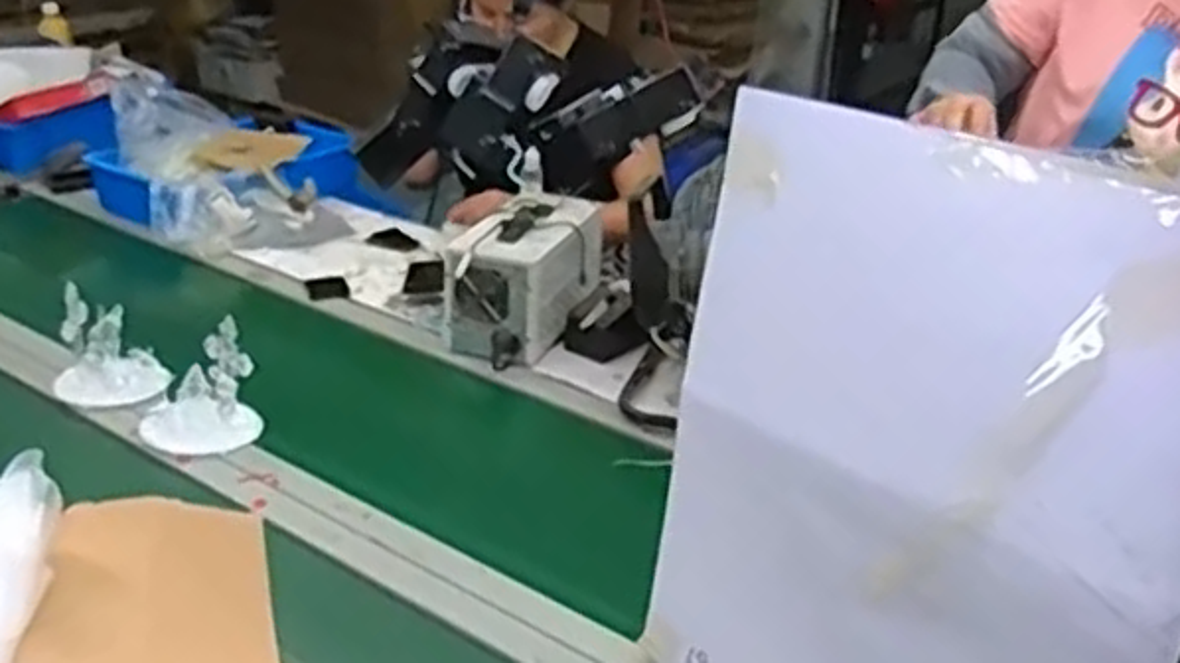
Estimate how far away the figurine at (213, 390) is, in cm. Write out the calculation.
Edge pixels: (236, 321), (143, 441)
Real size: about 17.0 cm
Apparent size = sqrt((236 - 143)^2 + (441 - 321)^2) = 152 px
Focal length: about 1130 px
Distance = focal length * real size / apparent size = 1130 * 17.0 / 152 = 126.4 cm
